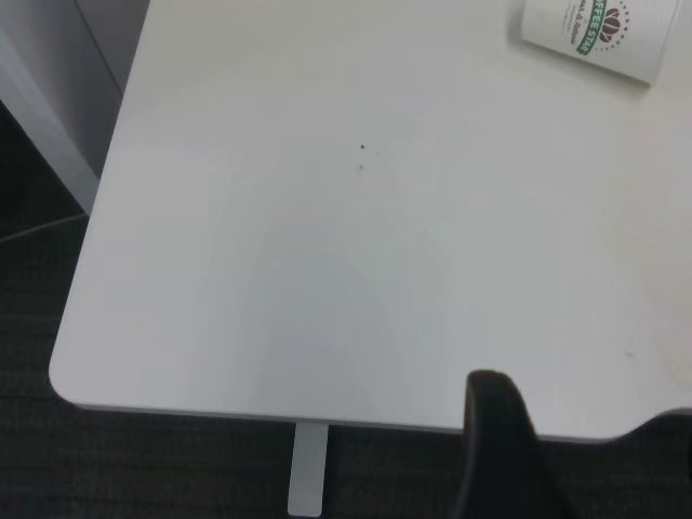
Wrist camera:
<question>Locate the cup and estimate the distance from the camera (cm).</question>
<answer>(599,31), 54.3 centimeters</answer>
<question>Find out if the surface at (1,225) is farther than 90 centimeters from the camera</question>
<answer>yep</answer>
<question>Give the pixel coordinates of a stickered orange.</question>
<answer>This photo doesn't show any stickered orange.</answer>
